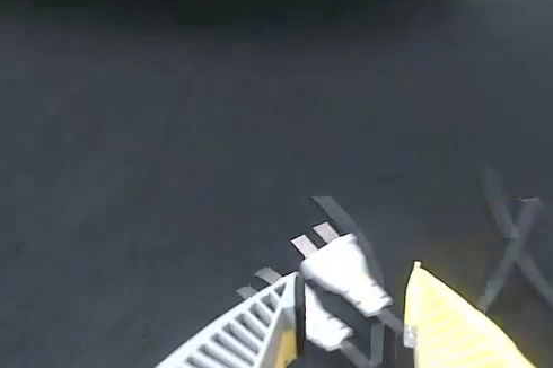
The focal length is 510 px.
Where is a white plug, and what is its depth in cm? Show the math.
Location: (336, 266)
Opposite edges: (320, 285), (364, 259)
Apparent size = sqrt((364 - 320)^2 + (285 - 259)^2) = 51 px
True size ≈ 2.3 cm
Distance = focal length * true size / apparent size = 510 * 2.3 / 51 = 23.0 cm
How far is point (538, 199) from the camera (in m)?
0.281
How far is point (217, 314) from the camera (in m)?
0.225
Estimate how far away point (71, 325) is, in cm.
21.6
